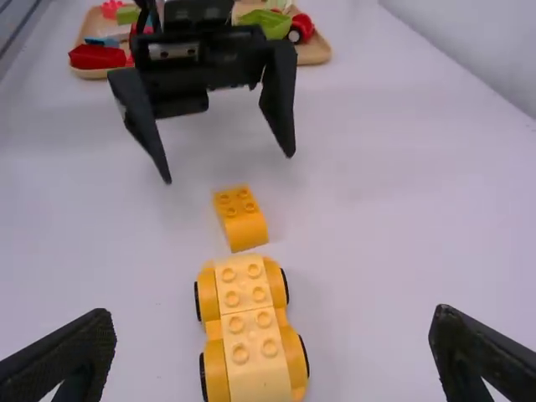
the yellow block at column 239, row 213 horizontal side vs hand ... left
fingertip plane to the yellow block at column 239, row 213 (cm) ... 17
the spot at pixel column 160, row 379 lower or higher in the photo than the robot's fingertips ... lower
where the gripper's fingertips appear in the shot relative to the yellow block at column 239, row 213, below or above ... below
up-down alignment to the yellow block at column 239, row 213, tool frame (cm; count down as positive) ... 5
